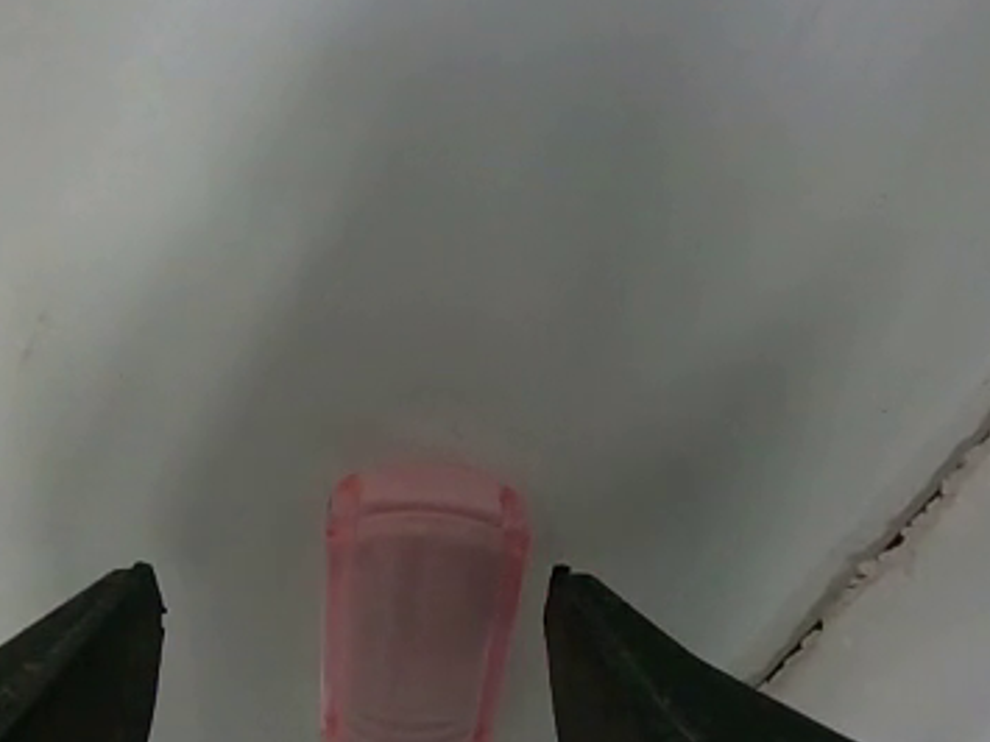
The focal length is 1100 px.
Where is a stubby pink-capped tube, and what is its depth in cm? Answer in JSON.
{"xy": [428, 542], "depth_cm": 14.5}
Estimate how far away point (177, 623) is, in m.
0.161
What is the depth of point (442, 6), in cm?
12.3
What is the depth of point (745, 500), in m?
0.149
